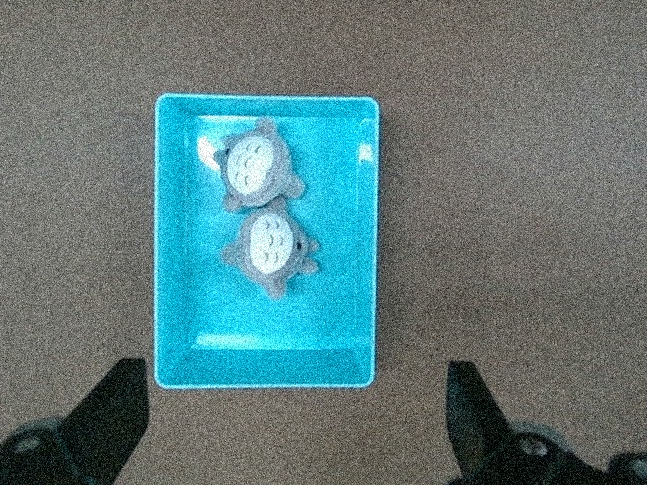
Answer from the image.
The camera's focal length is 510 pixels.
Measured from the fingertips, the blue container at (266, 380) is 43.5 centimeters away.
